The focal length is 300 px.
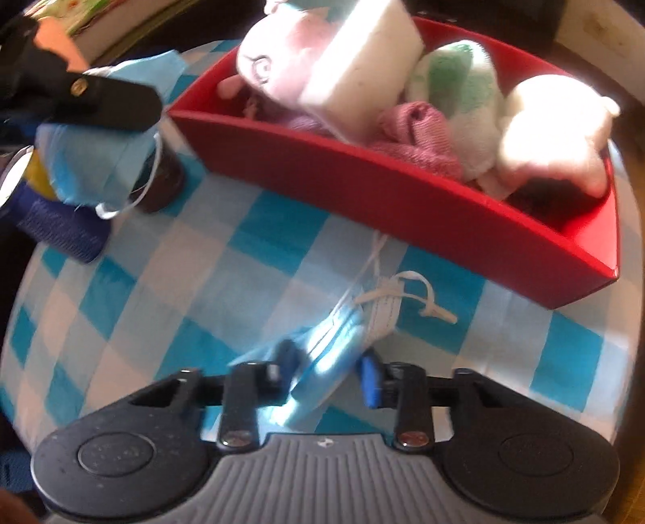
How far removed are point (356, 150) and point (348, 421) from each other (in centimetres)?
13.1

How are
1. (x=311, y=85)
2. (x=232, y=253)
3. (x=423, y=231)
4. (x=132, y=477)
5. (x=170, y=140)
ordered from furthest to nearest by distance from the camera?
(x=170, y=140) → (x=232, y=253) → (x=423, y=231) → (x=311, y=85) → (x=132, y=477)

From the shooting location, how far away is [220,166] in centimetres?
18.8

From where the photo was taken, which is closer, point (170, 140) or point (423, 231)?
point (423, 231)

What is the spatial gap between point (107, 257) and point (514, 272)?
274 mm

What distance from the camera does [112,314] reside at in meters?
0.173

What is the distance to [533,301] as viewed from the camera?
15.0 centimetres

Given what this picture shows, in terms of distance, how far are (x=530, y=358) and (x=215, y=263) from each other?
7.83 inches

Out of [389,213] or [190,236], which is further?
[190,236]

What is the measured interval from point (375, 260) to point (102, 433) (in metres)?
0.151

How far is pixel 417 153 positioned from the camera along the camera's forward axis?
12.5 cm

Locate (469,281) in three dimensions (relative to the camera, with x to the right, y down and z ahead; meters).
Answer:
(0.083, 0.001, 0.159)

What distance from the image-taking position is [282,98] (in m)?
0.158

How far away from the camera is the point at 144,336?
16.7 cm

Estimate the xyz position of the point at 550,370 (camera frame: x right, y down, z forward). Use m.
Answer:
(0.135, 0.054, 0.136)

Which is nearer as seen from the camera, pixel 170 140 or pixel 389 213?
pixel 389 213

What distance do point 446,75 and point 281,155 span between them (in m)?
0.119

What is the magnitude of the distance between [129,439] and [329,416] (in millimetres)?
114

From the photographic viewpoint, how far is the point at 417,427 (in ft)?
0.197

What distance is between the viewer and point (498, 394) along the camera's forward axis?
0.071 meters

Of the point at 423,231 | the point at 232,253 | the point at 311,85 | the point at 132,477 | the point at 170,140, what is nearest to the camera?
the point at 132,477

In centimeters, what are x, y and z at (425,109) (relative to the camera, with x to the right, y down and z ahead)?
(4.8, -8.0, 11.9)

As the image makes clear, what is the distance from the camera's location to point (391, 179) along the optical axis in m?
0.125
